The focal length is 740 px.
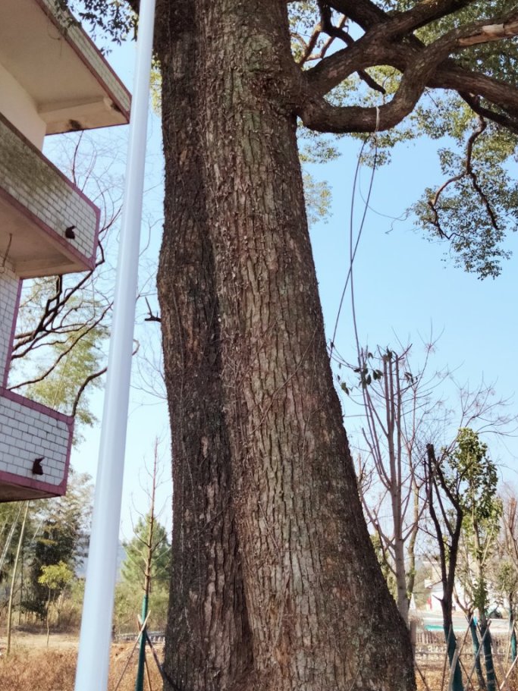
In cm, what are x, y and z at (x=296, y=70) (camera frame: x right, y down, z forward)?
(24, -177, 465)

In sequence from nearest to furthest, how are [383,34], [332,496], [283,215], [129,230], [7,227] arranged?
[129,230], [332,496], [283,215], [383,34], [7,227]

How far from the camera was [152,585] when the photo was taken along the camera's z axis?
105 ft

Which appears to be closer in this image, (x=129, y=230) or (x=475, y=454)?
(x=129, y=230)

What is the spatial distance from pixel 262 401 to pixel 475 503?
6.46m

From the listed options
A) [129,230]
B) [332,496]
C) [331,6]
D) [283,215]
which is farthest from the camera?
[331,6]

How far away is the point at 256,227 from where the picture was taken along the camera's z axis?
4094mm

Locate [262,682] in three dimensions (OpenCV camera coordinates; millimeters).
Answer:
(14, 1515, 3381)

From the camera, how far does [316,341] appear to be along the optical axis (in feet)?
12.9

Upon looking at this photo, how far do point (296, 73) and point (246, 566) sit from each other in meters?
2.99

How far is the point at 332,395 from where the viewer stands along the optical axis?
388cm

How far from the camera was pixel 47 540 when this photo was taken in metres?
28.1

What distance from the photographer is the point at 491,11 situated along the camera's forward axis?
822cm

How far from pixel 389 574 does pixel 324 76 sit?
8.35 m

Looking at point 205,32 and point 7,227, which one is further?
point 7,227

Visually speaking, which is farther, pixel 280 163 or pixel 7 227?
pixel 7 227

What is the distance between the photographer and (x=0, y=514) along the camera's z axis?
77.0 ft

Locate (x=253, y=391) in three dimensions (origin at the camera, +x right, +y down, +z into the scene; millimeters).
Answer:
(-27, 233, 3732)

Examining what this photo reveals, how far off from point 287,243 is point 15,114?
299 inches

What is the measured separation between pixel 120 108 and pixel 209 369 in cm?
777

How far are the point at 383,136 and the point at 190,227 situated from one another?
7.04 meters

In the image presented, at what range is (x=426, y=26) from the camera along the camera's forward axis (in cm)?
897

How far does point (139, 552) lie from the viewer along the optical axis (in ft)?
92.5
